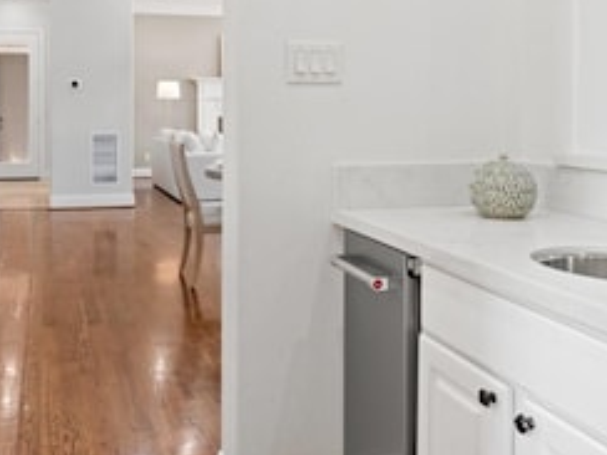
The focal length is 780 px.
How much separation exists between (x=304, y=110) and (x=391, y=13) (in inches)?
15.3

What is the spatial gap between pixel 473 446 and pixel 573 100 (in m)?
1.05

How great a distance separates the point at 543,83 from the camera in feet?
7.61

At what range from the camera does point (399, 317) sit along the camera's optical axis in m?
1.94

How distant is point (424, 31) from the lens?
7.49ft

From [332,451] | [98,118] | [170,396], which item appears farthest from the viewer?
[98,118]

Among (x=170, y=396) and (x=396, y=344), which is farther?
(x=170, y=396)

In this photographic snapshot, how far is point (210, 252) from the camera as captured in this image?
604 centimetres

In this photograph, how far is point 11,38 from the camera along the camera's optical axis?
10752 millimetres

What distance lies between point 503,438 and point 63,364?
239 cm

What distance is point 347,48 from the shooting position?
2208 millimetres

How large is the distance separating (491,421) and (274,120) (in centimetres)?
97

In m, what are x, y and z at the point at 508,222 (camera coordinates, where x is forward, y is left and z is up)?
(2.13, -0.53, 0.02)

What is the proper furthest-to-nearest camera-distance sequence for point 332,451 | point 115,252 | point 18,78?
point 18,78 > point 115,252 > point 332,451

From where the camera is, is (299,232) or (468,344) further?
(299,232)

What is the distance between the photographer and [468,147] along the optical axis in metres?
2.39

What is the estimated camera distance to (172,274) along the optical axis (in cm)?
530

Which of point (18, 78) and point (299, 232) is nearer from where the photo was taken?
point (299, 232)

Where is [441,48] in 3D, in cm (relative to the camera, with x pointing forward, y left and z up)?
(231, -40, 54)

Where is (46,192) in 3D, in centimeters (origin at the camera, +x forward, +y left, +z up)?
(973, 334, 45)

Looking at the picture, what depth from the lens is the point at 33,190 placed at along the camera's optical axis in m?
10.0

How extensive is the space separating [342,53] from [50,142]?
680cm

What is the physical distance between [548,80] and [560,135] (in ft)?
0.54
